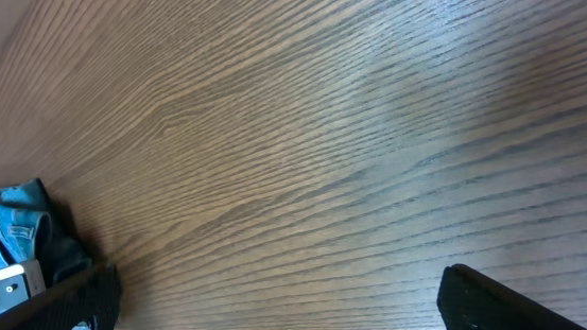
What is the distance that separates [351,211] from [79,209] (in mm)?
345

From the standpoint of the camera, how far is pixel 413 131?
0.200 metres

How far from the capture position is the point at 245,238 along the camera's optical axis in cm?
29.0

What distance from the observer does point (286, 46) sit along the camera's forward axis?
218 mm

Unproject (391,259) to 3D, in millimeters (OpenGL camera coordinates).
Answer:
(65, -63, -234)

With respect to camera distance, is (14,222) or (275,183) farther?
(14,222)

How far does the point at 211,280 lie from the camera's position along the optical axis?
12.95 inches

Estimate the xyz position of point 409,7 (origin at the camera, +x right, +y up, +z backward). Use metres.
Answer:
(0.061, 0.083, -0.180)

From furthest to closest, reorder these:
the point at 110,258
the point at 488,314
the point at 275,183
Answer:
1. the point at 110,258
2. the point at 275,183
3. the point at 488,314

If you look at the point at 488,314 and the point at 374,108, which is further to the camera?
the point at 374,108

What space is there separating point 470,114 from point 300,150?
0.105 metres

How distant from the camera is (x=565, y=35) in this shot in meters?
0.157

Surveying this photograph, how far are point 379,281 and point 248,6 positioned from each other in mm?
206

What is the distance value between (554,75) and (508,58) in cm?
2.1

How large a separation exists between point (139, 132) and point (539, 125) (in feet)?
0.971

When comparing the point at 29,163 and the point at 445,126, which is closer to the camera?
the point at 445,126

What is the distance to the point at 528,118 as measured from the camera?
0.568 ft

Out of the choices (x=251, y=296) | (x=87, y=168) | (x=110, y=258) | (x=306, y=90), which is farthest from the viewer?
(x=110, y=258)

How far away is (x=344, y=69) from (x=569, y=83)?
10.8 centimetres

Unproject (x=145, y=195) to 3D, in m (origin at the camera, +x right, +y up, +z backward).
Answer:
(-0.146, -0.030, -0.335)

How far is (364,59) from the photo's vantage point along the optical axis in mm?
199

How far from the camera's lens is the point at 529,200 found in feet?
0.607

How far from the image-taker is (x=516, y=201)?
18.8 centimetres
